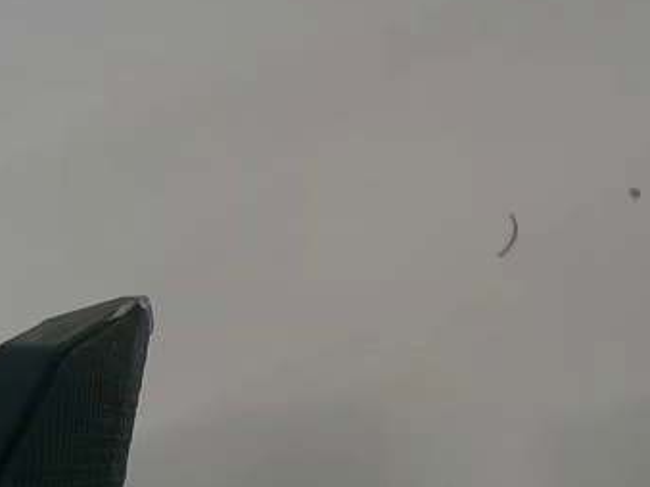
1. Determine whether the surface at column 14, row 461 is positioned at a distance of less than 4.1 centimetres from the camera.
no
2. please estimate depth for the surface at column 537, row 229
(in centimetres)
Approximately 17.6 centimetres.
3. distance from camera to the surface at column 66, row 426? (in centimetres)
7.4 centimetres from the camera.
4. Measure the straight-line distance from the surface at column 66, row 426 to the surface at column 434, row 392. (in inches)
Just about 3.1 inches.
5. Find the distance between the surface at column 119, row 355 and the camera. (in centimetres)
Depth: 9.2 centimetres.
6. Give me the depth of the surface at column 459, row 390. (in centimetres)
Roughly 13.8 centimetres.
